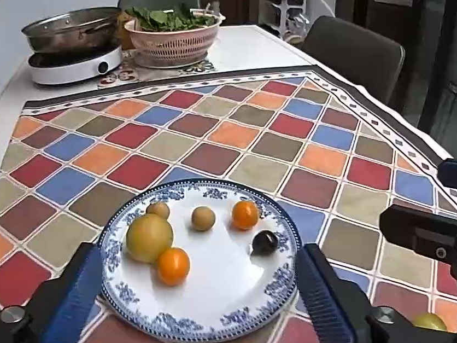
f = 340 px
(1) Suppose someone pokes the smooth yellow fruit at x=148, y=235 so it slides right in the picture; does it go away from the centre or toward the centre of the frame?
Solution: toward the centre
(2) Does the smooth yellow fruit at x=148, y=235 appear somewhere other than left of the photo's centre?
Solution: no
